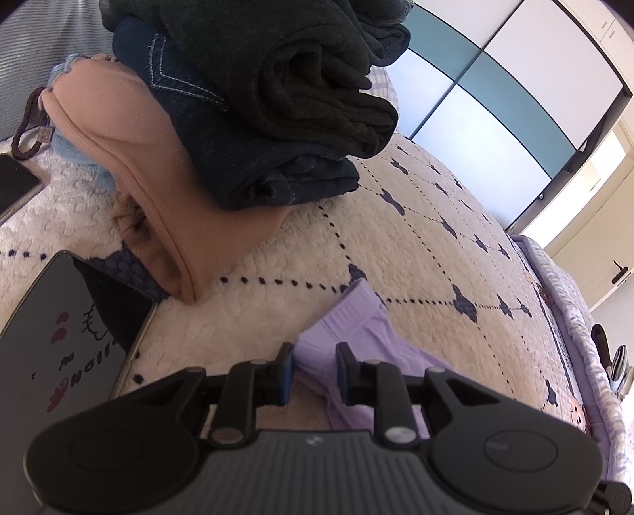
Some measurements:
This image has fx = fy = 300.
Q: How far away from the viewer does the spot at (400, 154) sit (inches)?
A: About 34.4 inches
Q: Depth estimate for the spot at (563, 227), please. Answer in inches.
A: About 88.0 inches
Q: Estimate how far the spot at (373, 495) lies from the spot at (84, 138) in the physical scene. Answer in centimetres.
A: About 22.6 centimetres
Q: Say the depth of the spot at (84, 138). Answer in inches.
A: About 5.2 inches
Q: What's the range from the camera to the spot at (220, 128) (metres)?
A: About 0.134 metres
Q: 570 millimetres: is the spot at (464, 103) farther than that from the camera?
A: Yes
